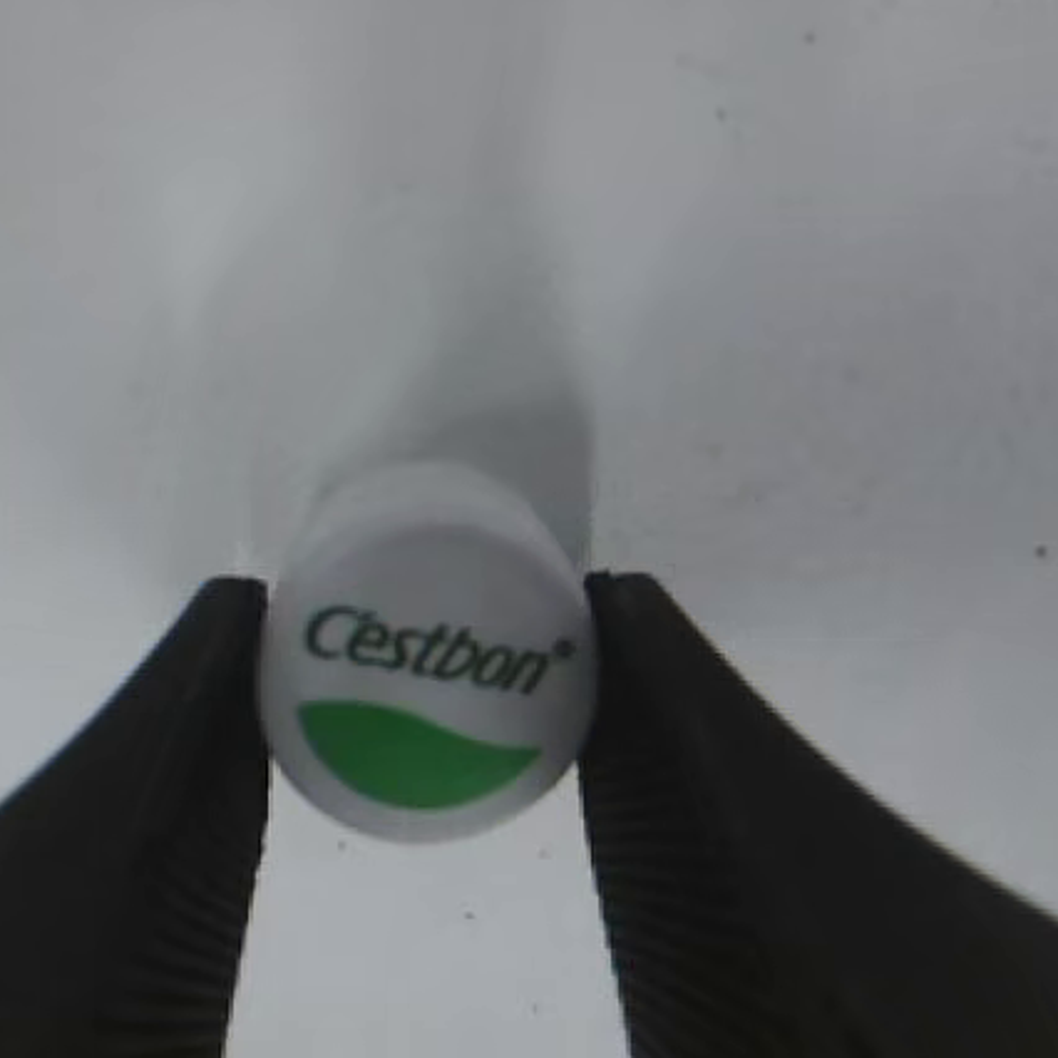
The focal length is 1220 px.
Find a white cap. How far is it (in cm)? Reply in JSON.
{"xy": [430, 681], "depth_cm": 10.4}
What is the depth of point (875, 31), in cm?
10.5
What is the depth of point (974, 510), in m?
0.119
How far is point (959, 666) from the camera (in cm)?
12.4
